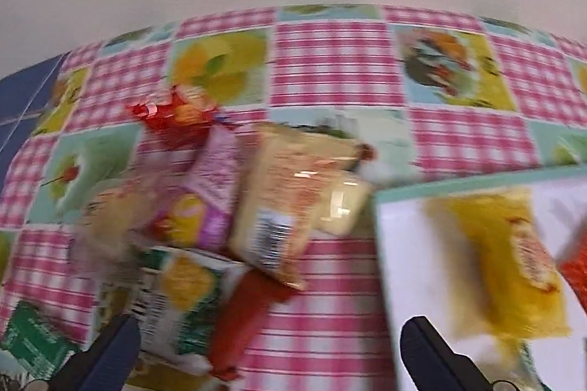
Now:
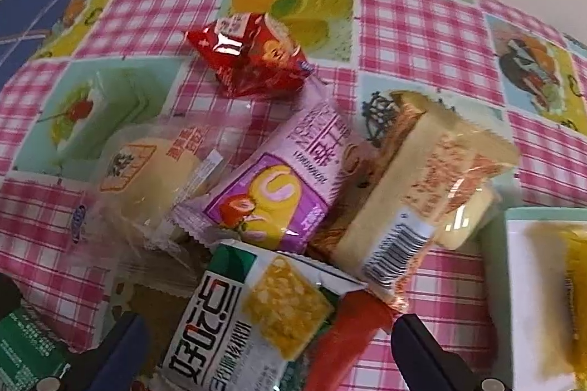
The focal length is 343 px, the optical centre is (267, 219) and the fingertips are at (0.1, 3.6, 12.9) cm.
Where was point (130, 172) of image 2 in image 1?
[98, 213]
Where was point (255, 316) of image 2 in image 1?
[167, 290]
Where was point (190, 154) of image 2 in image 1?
[133, 195]
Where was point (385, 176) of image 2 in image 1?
[248, 187]
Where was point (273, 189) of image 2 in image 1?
[185, 209]
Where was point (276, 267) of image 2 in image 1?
[183, 258]
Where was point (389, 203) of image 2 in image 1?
[252, 205]
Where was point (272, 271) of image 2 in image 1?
[180, 261]
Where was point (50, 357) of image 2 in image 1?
[57, 344]
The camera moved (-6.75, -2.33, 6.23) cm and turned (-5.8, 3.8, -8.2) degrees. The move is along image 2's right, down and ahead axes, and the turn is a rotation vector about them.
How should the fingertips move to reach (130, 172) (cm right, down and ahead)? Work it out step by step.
Same point in image 1: (98, 213)
Lens distortion: too large to triangulate
Estimated depth ~ 14.8 cm
Right of the camera ~ -6.3 cm
Down from the camera ~ -2.1 cm
From the fingertips = (right, down, depth) - fingertips = (-6.3, -2.1, 14.8) - (0.1, 3.6, 12.9) = (-6.4, -5.7, 1.9) cm
Between the fingers? no
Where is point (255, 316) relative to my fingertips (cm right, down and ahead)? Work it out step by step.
Same point in image 1: (167, 290)
Lens distortion: small
With the camera's turn undone = (167, 290) rotated by (5.8, -3.8, 8.2) degrees = (137, 239)
Disparity in x = 137 - 255 = -118 px
Pixels from centre = 137 - 267 = -130 px
Depth = (focal length * move right - pixels from centre * move ahead) / disparity = (343 * (-6.75) - (-130) * 6.23) / (-118) = (-2315.25 - (-809.9)) / (-118) = -1505.35 / (-118) = 12.8 cm
Right of the camera = (x - centre x) * depth / focal length = (255 - 267) * 12.8 / 343 = -0.4 cm
Down from the camera = (y - centre y) * depth / focal length = (316 - 219) * 12.8 / 343 = 3.6 cm
From the fingertips = (right, down, depth) - fingertips = (-0.4, 3.6, 12.8) - (0.1, 3.6, 12.9) = (-0.5, 0.0, -0.1) cm
Between the fingers? yes
